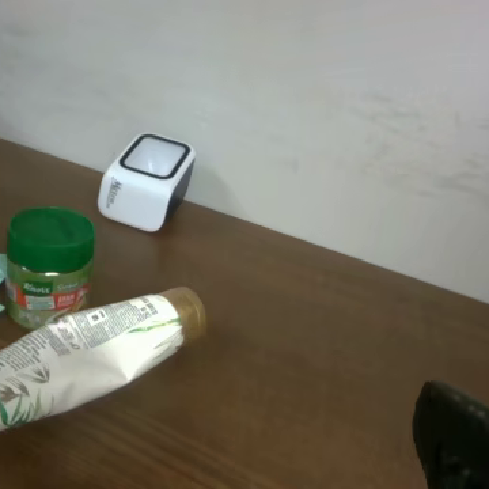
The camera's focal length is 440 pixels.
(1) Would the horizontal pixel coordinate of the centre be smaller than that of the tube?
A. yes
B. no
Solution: B
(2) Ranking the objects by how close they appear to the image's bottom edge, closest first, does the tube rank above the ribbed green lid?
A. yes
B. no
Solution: A
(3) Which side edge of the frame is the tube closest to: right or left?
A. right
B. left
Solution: B
